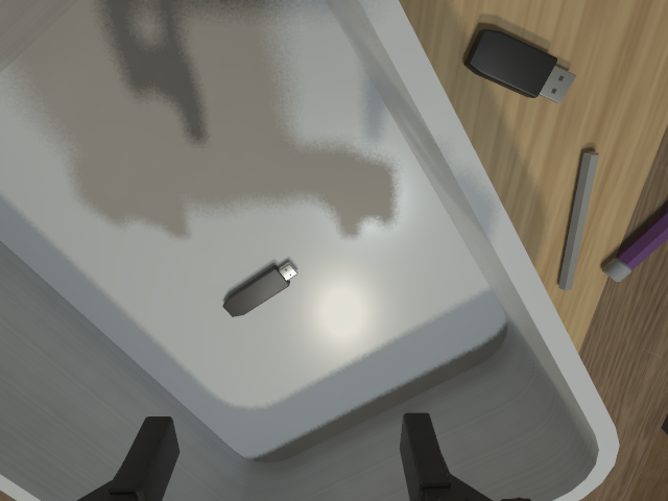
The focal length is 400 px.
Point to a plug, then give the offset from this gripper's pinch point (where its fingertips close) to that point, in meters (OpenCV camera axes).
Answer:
(259, 289), offset (-0.026, -0.033, 0.090)

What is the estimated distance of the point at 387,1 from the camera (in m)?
0.09

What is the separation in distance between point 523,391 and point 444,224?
0.308 feet

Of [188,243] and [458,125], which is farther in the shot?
[188,243]

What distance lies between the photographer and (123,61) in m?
0.17

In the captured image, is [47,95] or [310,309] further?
[310,309]

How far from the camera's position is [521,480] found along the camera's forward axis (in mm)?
174

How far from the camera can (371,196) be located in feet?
0.63

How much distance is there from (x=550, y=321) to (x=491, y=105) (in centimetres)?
10.3

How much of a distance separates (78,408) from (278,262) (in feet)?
0.38

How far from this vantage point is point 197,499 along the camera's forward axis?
0.22 meters

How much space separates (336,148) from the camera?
0.601ft

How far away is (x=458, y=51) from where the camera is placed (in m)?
0.17

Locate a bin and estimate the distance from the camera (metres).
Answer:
[230,189], 0.190 metres

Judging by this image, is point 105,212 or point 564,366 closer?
point 564,366

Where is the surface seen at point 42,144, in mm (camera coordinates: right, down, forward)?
(-131, -48, 180)

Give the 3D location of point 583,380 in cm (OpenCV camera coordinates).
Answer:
(8.5, 4.4, 13.5)

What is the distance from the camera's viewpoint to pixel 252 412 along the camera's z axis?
24.9 centimetres
